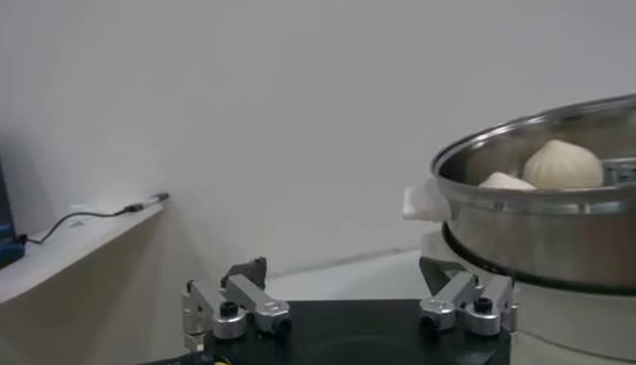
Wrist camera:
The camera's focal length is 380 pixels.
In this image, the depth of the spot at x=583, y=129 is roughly 442 millimeters.
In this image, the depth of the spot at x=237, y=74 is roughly 681 millimeters.
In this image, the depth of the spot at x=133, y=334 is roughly 852 millimeters.
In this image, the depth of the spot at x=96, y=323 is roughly 859 millimeters.
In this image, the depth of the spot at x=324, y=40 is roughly 644 millimeters.
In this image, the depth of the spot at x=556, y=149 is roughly 404 millimeters.
